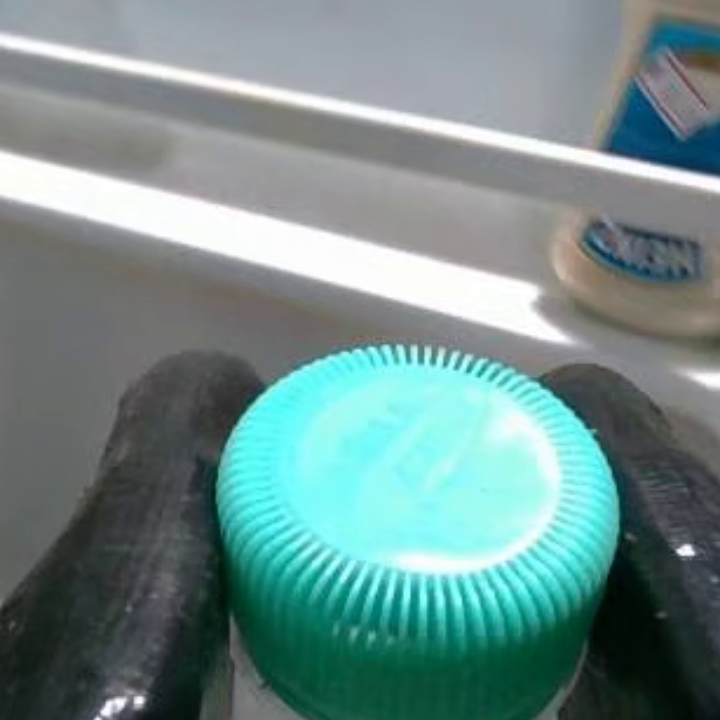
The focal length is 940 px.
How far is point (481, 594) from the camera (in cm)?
6.4
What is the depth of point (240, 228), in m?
0.284
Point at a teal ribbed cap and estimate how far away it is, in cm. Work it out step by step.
Pixel: (418, 507)
Endpoints: (218, 488), (597, 604)
Apparent span = sqrt((597 - 218)^2 + (604 - 488)^2) = 396 px
Real span ≈ 2.9 cm
Depth = focal length * real span / apparent span = 940 * 2.9 / 396 = 6.9 cm
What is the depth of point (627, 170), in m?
0.225
